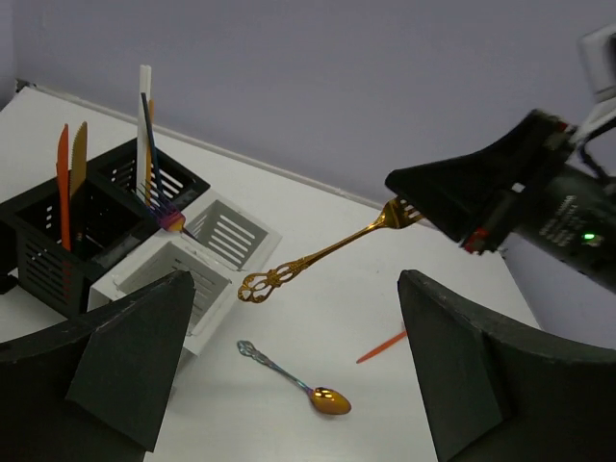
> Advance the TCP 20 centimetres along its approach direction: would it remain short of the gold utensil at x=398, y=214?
No
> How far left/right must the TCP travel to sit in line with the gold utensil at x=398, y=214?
Roughly 7.7 centimetres to the right for the gold utensil at x=398, y=214.
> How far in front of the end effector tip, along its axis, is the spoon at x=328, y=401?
Approximately 5.2 centimetres.
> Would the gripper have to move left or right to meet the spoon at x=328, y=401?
Right for the spoon at x=328, y=401.
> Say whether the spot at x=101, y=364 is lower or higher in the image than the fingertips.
In the image, the spot at x=101, y=364 appears lower than the fingertips.
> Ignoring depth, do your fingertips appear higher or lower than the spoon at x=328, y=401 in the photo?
In the photo, the fingertips appear higher than the spoon at x=328, y=401.
